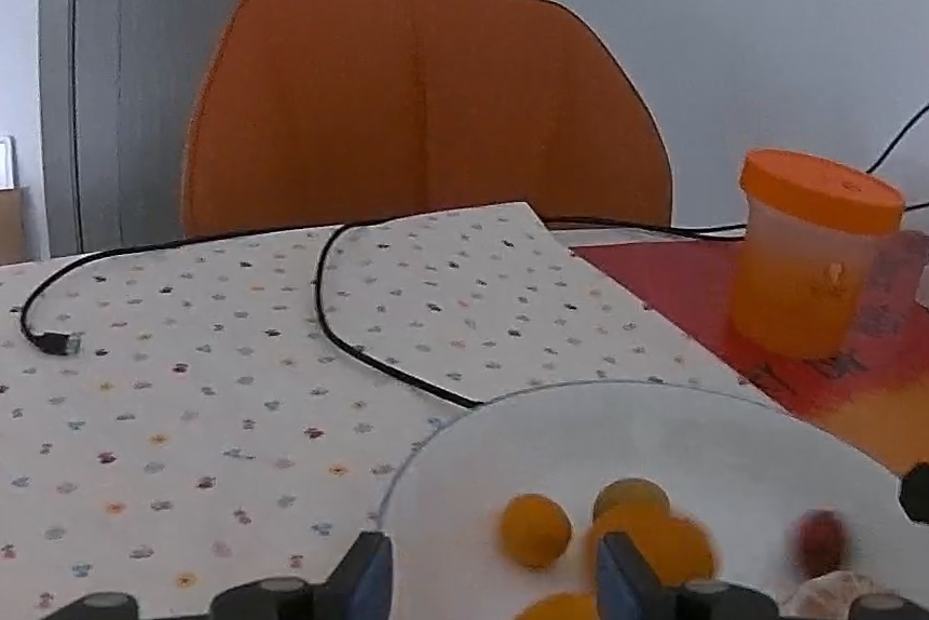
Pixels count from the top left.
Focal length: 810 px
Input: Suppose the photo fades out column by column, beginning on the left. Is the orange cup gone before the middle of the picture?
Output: No
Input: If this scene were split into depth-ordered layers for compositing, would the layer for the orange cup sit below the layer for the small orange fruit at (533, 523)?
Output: Yes
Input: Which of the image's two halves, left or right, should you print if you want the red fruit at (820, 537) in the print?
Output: Right
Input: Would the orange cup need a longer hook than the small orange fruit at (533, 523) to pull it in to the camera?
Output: Yes
